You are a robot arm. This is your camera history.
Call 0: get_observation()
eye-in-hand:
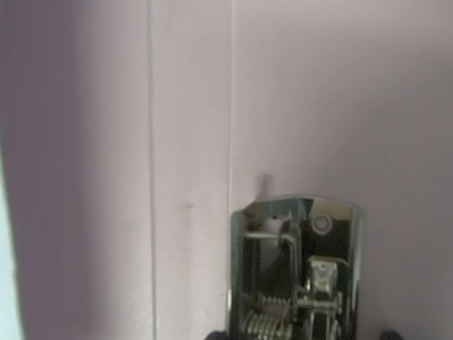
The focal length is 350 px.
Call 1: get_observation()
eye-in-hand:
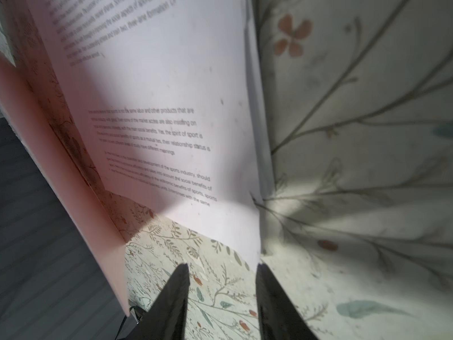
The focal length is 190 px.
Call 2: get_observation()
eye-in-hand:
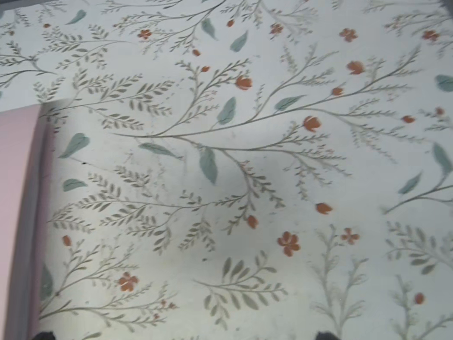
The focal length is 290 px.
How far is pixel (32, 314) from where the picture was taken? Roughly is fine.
201mm
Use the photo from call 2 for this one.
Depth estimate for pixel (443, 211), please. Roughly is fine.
245mm
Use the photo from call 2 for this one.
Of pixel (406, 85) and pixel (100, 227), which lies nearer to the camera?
Pixel (100, 227)
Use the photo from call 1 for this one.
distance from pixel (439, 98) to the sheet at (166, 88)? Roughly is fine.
105mm
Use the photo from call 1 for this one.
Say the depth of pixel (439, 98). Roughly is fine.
48mm
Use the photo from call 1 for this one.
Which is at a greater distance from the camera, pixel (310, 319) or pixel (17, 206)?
Pixel (17, 206)
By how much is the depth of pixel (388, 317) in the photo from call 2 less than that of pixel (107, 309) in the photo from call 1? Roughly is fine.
492mm
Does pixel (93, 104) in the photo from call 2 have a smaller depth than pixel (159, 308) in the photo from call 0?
Nope
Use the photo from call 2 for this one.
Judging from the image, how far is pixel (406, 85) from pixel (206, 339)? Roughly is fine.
271mm
